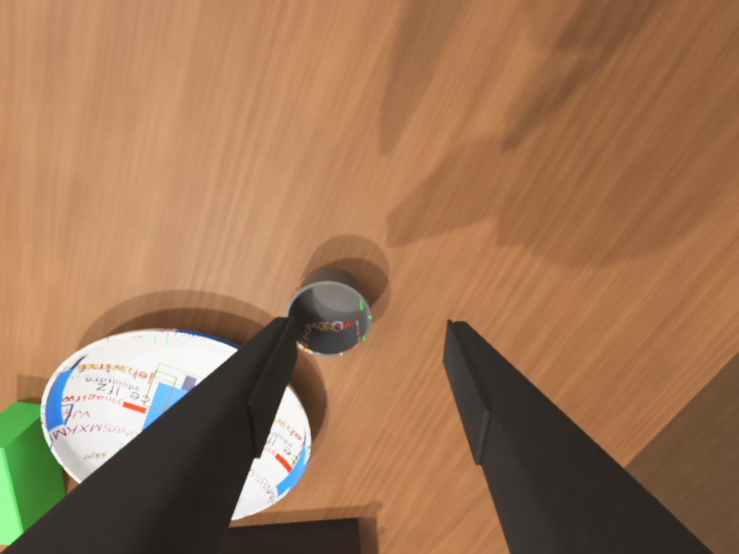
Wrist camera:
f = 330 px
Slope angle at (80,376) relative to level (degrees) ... 36
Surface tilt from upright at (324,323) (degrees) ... 90
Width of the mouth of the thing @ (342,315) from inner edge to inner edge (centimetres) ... 3.9
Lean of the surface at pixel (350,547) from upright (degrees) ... 0
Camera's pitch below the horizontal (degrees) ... 68
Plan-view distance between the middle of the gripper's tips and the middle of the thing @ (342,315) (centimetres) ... 3.0
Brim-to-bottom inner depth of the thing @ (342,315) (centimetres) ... 2.0
